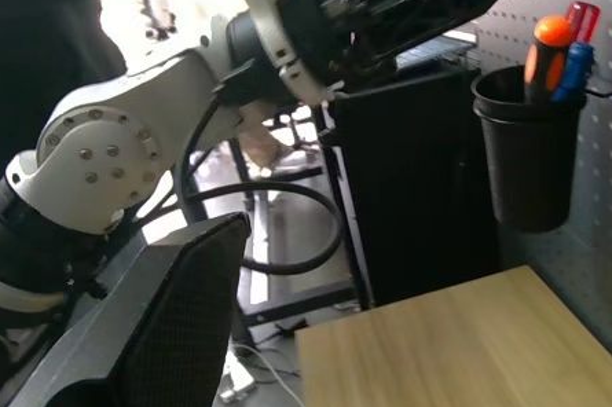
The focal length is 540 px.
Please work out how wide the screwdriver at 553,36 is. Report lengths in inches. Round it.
1 in

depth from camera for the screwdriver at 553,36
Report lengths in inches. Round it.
14 in

